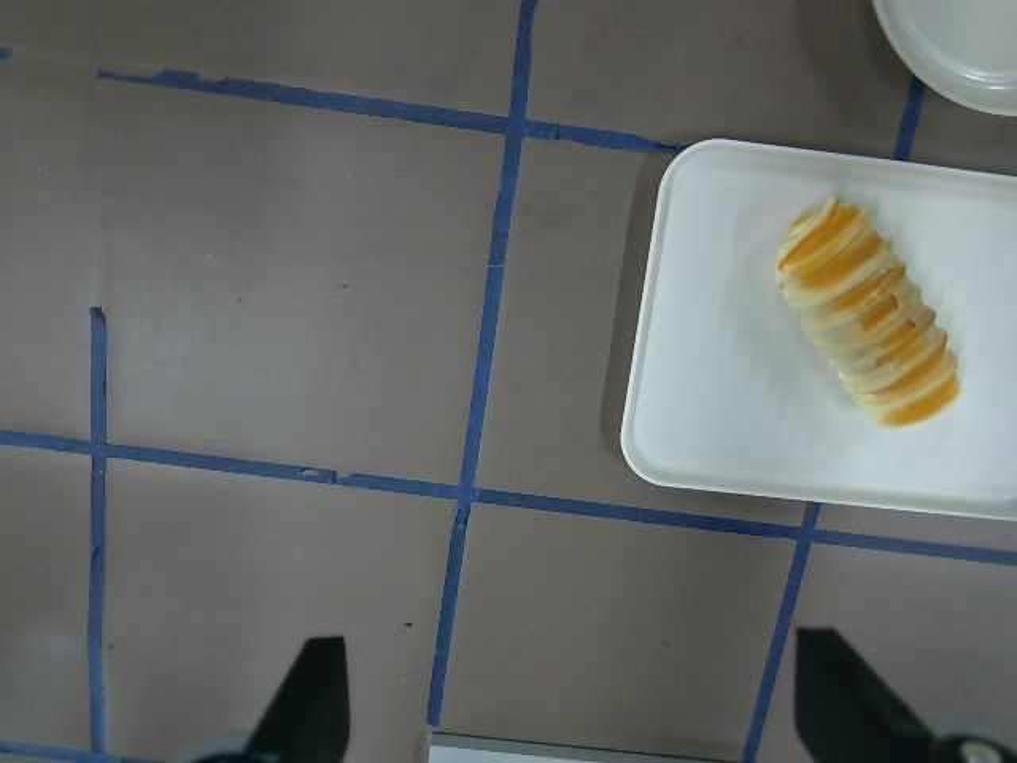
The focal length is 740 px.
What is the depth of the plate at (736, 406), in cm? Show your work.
Actual size: about 22.3 cm
Opposite edges: (816, 499), (850, 155)
Apparent size = sqrt((850 - 816)^2 + (499 - 155)^2) = 346 px
Depth = focal length * actual size / apparent size = 740 * 22.3 / 346 = 47.7 cm
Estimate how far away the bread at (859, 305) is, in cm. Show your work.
Actual size: about 14.6 cm
Opposite edges: (803, 218), (930, 416)
Apparent size = sqrt((930 - 803)^2 + (416 - 218)^2) = 235 px
Depth = focal length * actual size / apparent size = 740 * 14.6 / 235 = 46.0 cm
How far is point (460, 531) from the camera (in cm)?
50.5
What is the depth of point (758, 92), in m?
0.444
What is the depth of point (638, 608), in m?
0.520
